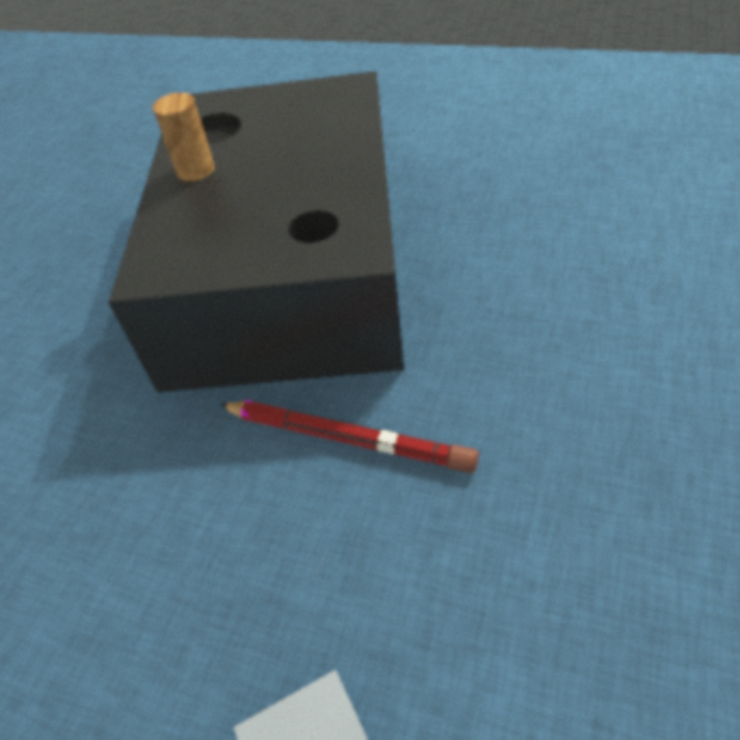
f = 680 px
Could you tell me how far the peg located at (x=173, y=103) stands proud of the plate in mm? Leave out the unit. 32
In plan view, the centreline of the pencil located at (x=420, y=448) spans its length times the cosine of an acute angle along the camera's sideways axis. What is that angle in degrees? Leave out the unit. 18
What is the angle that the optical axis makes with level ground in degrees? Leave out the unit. 50
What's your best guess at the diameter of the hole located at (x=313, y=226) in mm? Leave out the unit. 21
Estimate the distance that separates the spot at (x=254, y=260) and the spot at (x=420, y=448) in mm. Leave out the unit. 95
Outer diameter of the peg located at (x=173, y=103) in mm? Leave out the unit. 17
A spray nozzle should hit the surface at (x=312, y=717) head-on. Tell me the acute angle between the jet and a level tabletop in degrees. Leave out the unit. 90
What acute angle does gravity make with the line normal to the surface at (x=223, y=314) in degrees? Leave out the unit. 90
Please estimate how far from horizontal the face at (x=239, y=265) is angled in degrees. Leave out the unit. 0
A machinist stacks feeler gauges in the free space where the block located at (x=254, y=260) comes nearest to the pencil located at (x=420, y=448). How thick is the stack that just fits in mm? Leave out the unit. 13
